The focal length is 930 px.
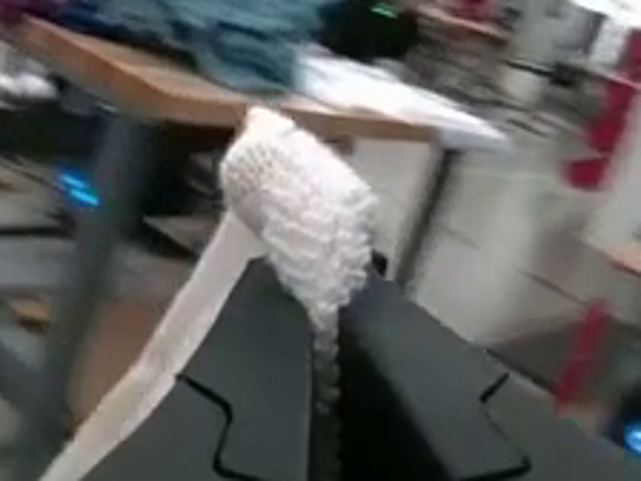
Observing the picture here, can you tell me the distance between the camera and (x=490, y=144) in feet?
8.006

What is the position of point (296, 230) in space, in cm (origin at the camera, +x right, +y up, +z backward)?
(-0.3, 0.1, -10.1)

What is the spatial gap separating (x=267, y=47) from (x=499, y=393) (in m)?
1.756

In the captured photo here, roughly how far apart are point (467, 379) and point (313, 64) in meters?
2.187

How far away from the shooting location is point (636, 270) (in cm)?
288.3

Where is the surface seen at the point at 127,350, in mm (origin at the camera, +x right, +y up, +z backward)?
(-407, -228, -1934)

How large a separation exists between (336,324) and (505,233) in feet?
18.554

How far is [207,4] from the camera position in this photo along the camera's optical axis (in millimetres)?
1712

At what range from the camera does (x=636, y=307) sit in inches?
127.50

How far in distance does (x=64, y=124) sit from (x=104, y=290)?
0.710 meters

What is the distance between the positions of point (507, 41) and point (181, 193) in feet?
11.533

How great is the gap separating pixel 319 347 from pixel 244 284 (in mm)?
12

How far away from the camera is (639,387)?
2.686 m

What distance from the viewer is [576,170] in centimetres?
594.5

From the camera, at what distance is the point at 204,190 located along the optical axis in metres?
2.563

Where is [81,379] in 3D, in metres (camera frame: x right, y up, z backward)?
(-0.469, -0.269, -1.798)

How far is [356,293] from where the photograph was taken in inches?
3.70

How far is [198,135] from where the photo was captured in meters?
2.486
